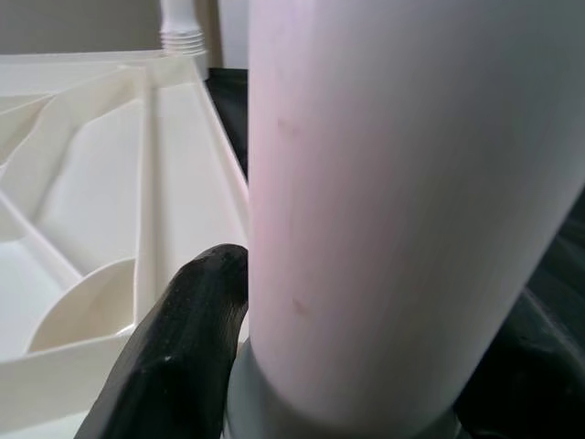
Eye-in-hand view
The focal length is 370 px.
Which is at less depth: the spot at (198, 291) or the spot at (187, 82)? Reply in plain English.

It looks like the spot at (198, 291) is nearer.

Work out which of the spot at (175, 206) and the spot at (196, 305) is closer to the camera. Reply in plain English.

The nearer one is the spot at (196, 305).

How far into the scene is the spot at (175, 215), counting from the camera? [inches] Reply in plain English.

8.3 inches.

Quick one: depth of the spot at (506, 186)? [inches] Reply in plain English.

Roughly 1.7 inches from the viewpoint.

Estimate the camera's range to the spot at (480, 79). [inches] Reply in plain English.

Its depth is about 1.5 inches.

